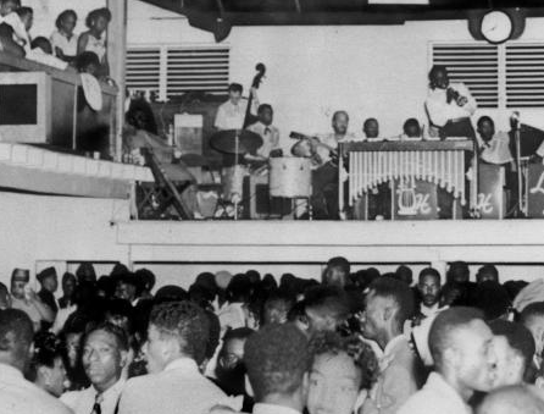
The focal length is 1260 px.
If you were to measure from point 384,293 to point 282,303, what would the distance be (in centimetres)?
203

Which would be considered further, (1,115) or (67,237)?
(67,237)

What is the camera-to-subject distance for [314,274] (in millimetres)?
16442

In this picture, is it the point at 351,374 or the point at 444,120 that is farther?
the point at 444,120

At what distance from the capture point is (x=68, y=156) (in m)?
12.7

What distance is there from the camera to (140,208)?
14836mm

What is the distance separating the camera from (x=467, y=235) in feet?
44.9

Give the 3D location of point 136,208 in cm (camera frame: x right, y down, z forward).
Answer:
(-159, 1, 1477)

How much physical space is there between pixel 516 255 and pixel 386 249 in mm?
1468

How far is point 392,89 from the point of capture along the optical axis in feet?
59.7

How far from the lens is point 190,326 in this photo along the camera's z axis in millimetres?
4511

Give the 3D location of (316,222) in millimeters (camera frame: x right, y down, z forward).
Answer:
(496, 175, 14009)

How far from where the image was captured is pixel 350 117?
718 inches

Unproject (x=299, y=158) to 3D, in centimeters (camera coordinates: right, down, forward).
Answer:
(31, -56, 1429)

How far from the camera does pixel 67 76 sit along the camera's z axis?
41.5ft

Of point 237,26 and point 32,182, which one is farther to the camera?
point 237,26

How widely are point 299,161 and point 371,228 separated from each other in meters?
1.15

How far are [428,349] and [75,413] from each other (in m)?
1.55

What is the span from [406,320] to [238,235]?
8179mm

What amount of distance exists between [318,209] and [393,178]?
93 centimetres

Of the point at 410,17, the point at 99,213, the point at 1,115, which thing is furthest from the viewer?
the point at 410,17

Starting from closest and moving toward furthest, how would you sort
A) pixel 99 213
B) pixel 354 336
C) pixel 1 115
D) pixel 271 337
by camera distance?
pixel 271 337
pixel 354 336
pixel 1 115
pixel 99 213

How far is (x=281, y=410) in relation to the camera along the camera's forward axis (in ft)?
13.3
